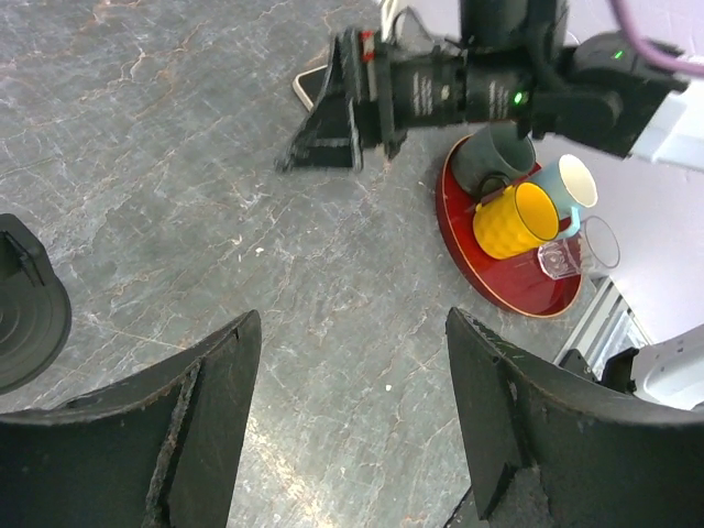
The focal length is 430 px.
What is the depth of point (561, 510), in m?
0.07
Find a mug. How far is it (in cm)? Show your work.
Pixel: (568, 182)
Edge pixels: (553, 162), (580, 217)
Size in the image = √((580 − 553)² + (217 − 162)²) = 61 px
True size ≈ 8.6 cm
Distance from the camera = focal length × true size / size in the image = 430 × 8.6 / 61 = 60.6 cm
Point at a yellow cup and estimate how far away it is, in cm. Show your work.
Pixel: (519, 220)
Edge pixels: (475, 236), (553, 203)
Size in the image = √((553 − 475)² + (236 − 203)²) = 85 px
True size ≈ 11.3 cm
Distance from the camera = focal length × true size / size in the image = 430 × 11.3 / 85 = 57.2 cm
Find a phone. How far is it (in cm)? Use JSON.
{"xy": [309, 81], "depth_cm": 55.5}
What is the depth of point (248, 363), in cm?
13.2
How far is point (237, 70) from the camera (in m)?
0.51
